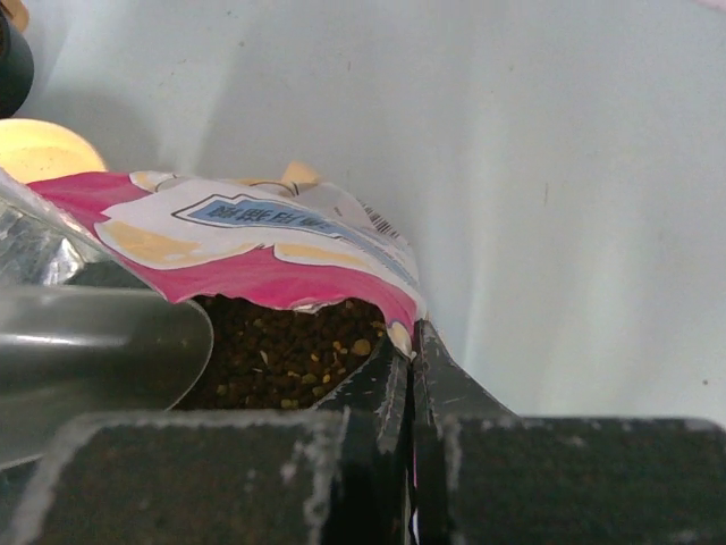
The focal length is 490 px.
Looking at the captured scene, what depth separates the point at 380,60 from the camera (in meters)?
0.504

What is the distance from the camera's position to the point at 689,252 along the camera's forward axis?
0.500 meters

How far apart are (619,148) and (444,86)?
20.9 centimetres

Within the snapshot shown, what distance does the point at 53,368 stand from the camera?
6.87 inches

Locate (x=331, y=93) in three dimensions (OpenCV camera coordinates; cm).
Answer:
(-3.0, -17.7, 49.0)

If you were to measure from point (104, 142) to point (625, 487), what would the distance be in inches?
19.97

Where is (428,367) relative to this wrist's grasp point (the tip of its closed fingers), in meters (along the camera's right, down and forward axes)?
(-0.001, 0.002, -0.047)

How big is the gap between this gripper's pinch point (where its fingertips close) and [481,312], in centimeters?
32.9

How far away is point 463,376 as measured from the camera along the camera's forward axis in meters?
0.096

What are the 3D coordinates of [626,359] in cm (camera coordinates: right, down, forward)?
(26.7, 8.8, 46.8)

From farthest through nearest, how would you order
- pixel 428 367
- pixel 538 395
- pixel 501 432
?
pixel 538 395
pixel 428 367
pixel 501 432

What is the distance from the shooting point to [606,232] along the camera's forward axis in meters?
0.494

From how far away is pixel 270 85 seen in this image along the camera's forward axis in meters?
0.484

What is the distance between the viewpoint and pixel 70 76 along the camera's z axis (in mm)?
465

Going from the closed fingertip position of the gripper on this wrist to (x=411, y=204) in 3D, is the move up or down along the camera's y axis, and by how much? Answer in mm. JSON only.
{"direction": "up", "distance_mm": 84}

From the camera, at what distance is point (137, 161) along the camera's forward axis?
1.496 feet

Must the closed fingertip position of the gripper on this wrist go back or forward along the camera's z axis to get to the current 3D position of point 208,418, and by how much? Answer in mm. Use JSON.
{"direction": "back", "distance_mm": 112}

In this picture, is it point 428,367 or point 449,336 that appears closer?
point 428,367

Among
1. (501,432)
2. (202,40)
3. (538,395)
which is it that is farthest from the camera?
(202,40)

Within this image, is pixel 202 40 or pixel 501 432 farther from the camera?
pixel 202 40

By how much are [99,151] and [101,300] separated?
0.330 meters

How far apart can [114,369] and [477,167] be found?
0.395 metres

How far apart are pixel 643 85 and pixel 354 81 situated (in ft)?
1.115

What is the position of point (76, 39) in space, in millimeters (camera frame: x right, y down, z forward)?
(-260, -213, 472)

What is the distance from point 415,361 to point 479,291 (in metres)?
0.373

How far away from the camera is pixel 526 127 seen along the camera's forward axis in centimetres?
50.8
